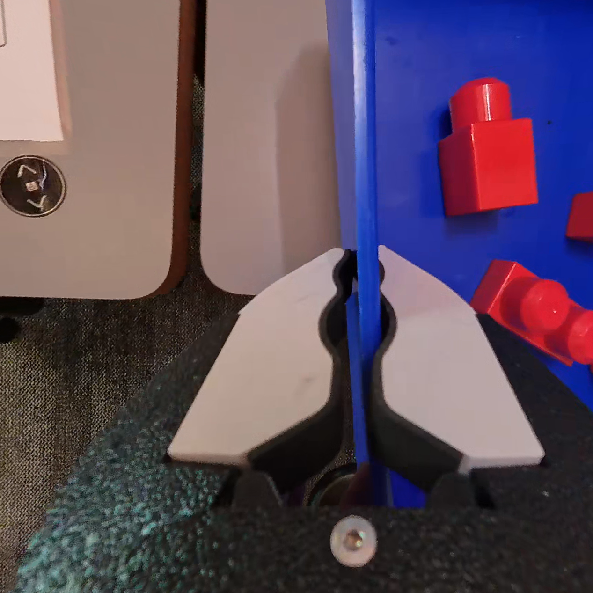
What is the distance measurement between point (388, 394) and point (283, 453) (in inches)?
0.86

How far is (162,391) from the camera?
0.080 meters

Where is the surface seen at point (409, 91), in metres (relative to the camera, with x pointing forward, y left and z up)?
(0.167, -0.054, 0.096)

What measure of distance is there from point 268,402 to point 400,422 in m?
0.025

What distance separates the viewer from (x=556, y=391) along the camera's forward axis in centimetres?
6.7

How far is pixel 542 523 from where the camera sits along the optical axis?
0.164 feet

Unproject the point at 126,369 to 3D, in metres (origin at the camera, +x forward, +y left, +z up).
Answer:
(1.024, 0.404, -0.179)

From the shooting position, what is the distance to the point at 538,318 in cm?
15.7

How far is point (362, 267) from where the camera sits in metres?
0.097

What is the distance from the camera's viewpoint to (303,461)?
72 mm

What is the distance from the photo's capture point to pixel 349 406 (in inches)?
25.04

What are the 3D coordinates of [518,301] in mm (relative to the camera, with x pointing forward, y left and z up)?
(161, -104, -2)

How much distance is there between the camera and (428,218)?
0.579 ft

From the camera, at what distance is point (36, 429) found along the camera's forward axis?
103.8cm
